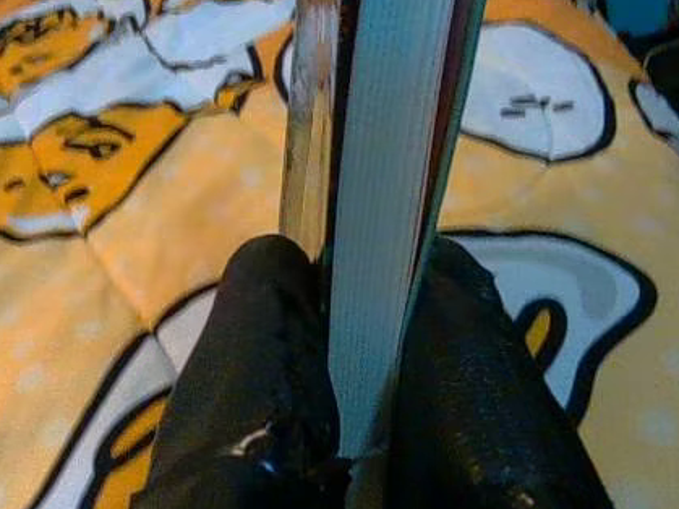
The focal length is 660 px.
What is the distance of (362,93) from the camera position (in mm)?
63

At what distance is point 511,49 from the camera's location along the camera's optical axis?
0.366 meters

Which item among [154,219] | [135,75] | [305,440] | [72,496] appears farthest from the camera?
[135,75]

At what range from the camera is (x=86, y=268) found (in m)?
0.283

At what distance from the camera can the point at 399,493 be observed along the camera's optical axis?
0.232 feet

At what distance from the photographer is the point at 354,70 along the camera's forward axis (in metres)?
0.062

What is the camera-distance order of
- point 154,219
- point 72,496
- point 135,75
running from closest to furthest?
point 72,496 < point 154,219 < point 135,75

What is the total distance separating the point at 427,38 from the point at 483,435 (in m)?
0.037

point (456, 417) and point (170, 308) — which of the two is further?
point (170, 308)

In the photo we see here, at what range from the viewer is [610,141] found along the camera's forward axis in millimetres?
306

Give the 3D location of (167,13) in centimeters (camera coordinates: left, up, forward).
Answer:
(13.4, 18.8, 49.4)

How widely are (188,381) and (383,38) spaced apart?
39 millimetres

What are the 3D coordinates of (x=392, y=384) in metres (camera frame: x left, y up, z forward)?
(-0.006, -0.014, 0.072)

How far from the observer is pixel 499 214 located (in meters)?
0.269

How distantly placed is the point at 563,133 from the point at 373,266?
10.43 inches

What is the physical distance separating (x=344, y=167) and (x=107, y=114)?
1.164 ft

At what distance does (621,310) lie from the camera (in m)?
0.235

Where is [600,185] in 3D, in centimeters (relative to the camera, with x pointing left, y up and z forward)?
(-10.9, 2.9, 28.1)

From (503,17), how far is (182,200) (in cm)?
22.7

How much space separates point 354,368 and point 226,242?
0.709ft

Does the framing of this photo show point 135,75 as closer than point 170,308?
No

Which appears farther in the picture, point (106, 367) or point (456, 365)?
point (106, 367)

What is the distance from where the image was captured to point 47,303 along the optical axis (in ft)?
0.886
